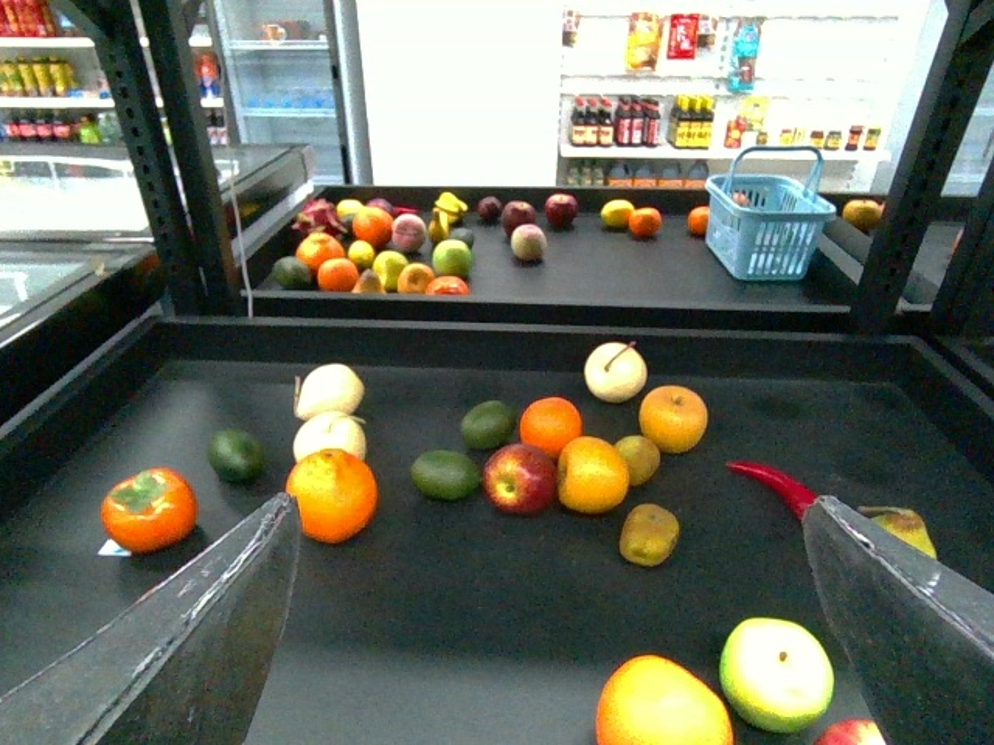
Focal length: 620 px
Is the red apple too wide for the jaws at an opening of 6 inches?
Answer:
no
Does the red chilli pepper have to shift right or left so it's in the horizontal middle of the photo?
Answer:
left
Locate the red apple first; is the red chilli pepper on its left or right side in the image?
Answer:
right
